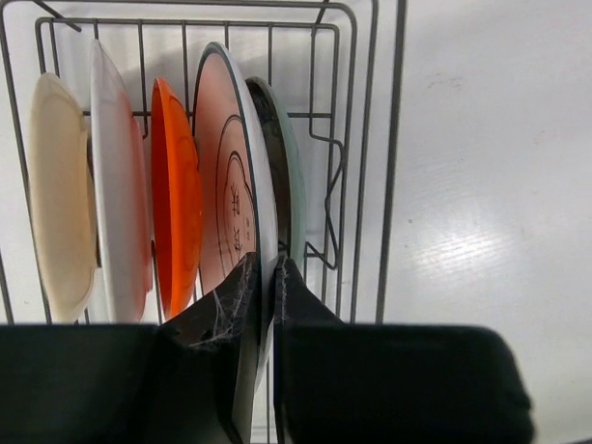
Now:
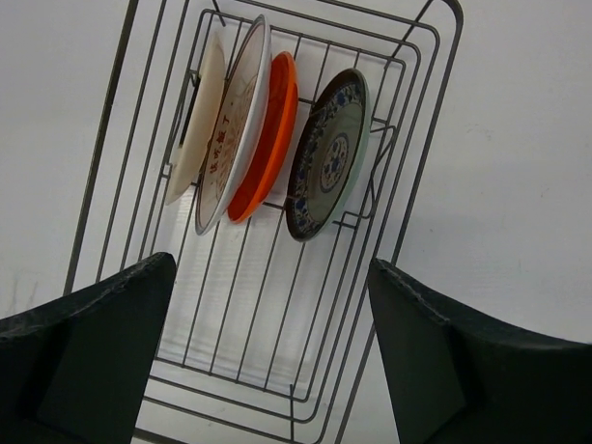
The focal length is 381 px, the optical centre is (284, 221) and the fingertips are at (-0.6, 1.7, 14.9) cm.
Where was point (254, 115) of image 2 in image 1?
[111, 236]
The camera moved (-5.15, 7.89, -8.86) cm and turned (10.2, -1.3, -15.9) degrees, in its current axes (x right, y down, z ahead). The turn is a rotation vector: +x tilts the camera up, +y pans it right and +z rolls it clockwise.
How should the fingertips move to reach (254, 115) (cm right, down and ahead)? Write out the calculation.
Same point in image 1: (111, 236)
Lens distortion: small
Corrected for the turn = (111, 236) rotated by (-10.2, 1.3, 15.9) degrees = (112, 256)
Disparity in x = 112 − 254 = -142 px
Pixels from centre = 112 − 284 = -172 px
Depth = (focal length × move right − pixels from centre × move ahead) / disparity = (381 × (-5.15) − (-172) × (-8.86)) / (-142) = (-1962.15 − 1523.92) / (-142) = -3486.07 / (-142) = 24.5 cm
Right of the camera = (x − centre x) × depth / focal length = (254 − 284) × 24.5 / 381 = -1.9 cm
Down from the camera = (y − centre y) × depth / focal length = (115 − 221) × 24.5 / 381 = -6.8 cm
Offset = (right, down, depth) − fingertips = (-1.9, -6.8, 24.5) − (-0.6, 1.7, 14.9) = (-1.3, -8.5, 9.6) cm
Is that point where the fingertips would close? no
